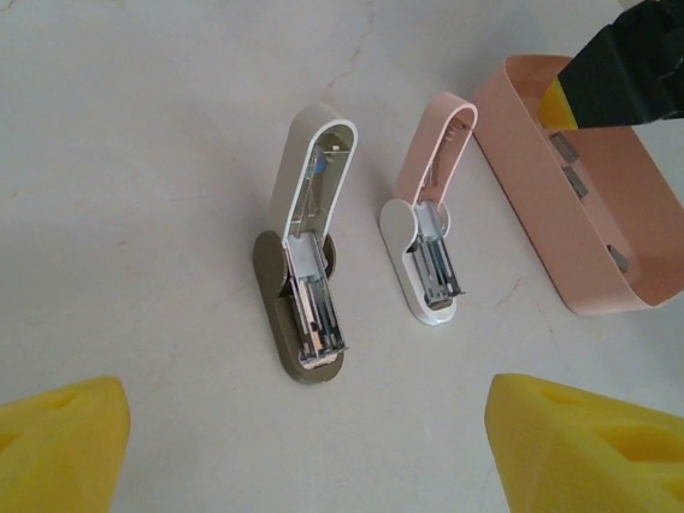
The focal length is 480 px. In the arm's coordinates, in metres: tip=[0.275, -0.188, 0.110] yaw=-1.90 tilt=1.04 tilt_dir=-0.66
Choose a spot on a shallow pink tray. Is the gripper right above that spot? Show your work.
Shallow pink tray: pixel (629, 211)
Where the gripper would land: (178, 438)
Gap right in the picture: about 0.328 m
Gap up in the picture: about 0.170 m
Picture right, in the arm's axes = (cos(yaw), sin(yaw)) = (cos(-1.90), sin(-1.90)) = (-0.323, -0.946)
Picture up, in the arm's axes = (-sin(yaw), cos(yaw)) = (0.946, -0.323)
Move = gap right * picture right + gap up * picture up = 0.328 * (-0.323, -0.946) + 0.170 * (0.946, -0.323) = (0.055, -0.365) m
Target = tip + move = (0.275, -0.188) + (0.055, -0.365) = (0.330, -0.553) m
Length of the move = sqrt(0.055^2 + (-0.365)^2) = 0.369 m
Lined up (within 0.02 m)? 0.369 >= 0.02, so no
